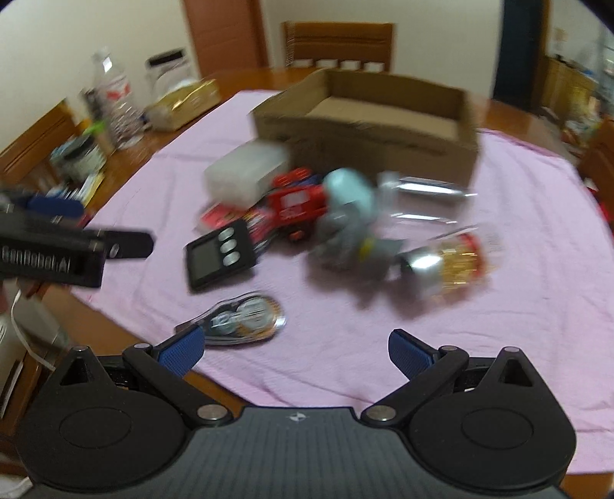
I'm checking: point [422, 165] further than 20 in from the camera? Yes or no?
no
need distance the capsule bottle at pixel [449, 265] to point [121, 203]
Use inches. Answer in a sentence.
The capsule bottle at pixel [449, 265] and point [121, 203] are 15.6 in apart.
Find the real distance, not the image one, between the shiny tape dispenser at pixel [246, 315] and the black timer at pixel [219, 257]. Use inches. Answer in a sentence.
The estimated distance from the black timer at pixel [219, 257] to the shiny tape dispenser at pixel [246, 315] is 2.3 in.
Find which of the black timer at pixel [219, 257] and point [121, 203] lies farther from the camera. Answer in a sentence.
Between point [121, 203] and the black timer at pixel [219, 257], the one that lies farther from the camera is point [121, 203].
How far away from the viewer does the shiny tape dispenser at pixel [246, 315] sit, in inches? Answer in a sentence.
From where the picture was taken, the shiny tape dispenser at pixel [246, 315] is about 8.3 in away.
Measured from the camera, is point [460, 197] farther than point [384, 95]? Yes or no?
no
